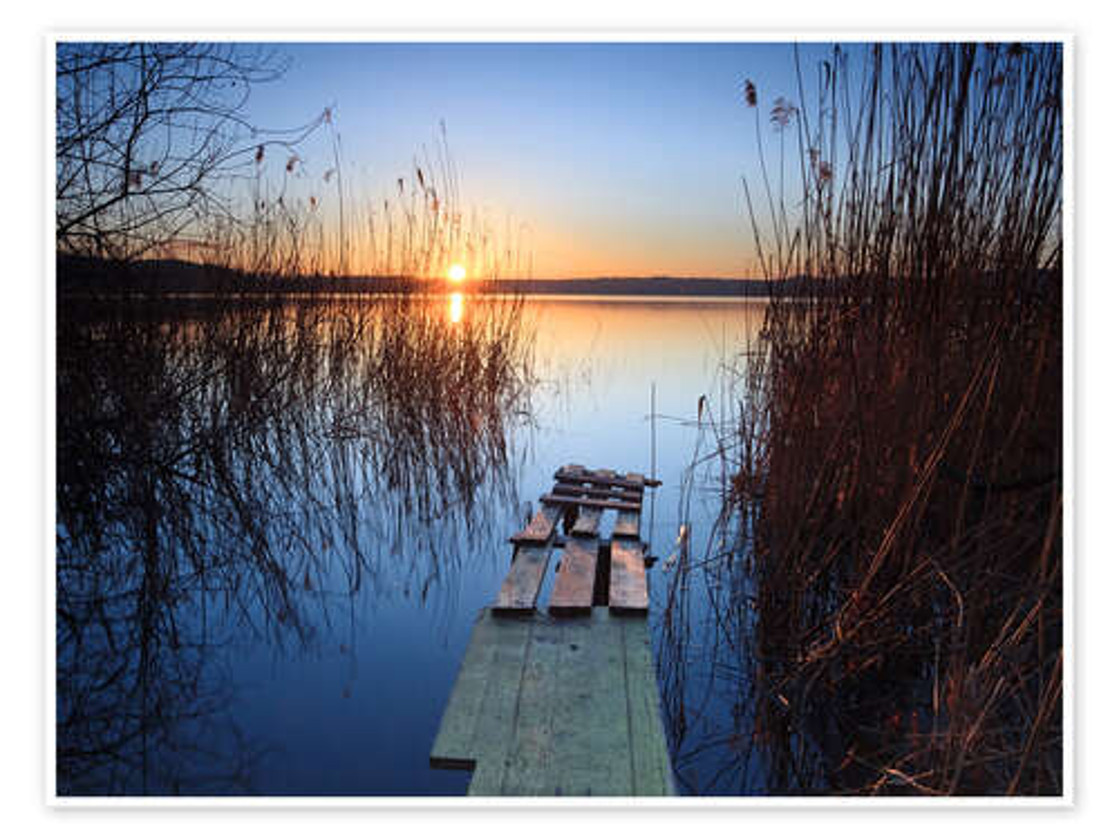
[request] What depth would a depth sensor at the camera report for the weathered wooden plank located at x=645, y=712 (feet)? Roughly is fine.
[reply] It's 11 ft away.
